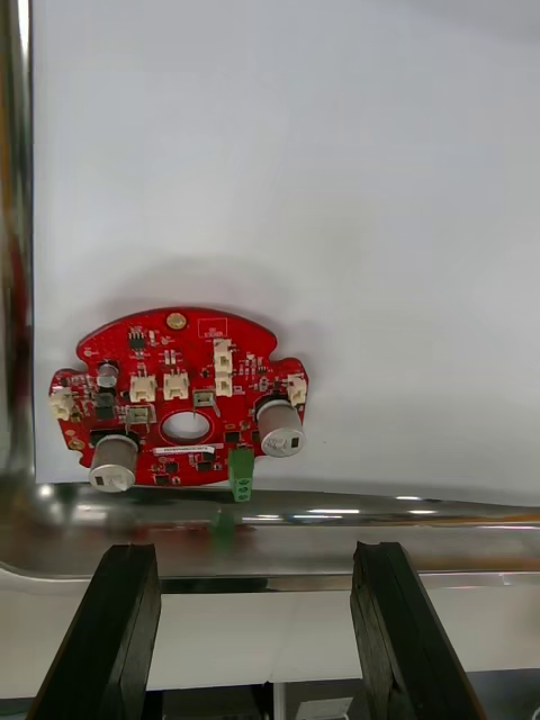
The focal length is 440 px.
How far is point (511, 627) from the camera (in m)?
0.293
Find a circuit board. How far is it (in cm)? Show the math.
Location: (132, 376)
Endpoints: (50, 397), (305, 397)
Apparent size = 305 - 50 = 255 px
Actual size ~ 8.9 cm
Depth = focal length * actual size / apparent size = 440 * 8.9 / 255 = 15.4 cm
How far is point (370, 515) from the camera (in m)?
0.212
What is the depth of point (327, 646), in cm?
27.0
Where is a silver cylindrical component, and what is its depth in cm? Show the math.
Location: (113, 464)
Endpoints: (110, 492), (116, 436)
Apparent size = sqrt((116 - 110)**2 + (492 - 436)**2) = 56 px
Actual size ~ 2.0 cm
Depth = focal length * actual size / apparent size = 440 * 2.0 / 56 = 15.7 cm
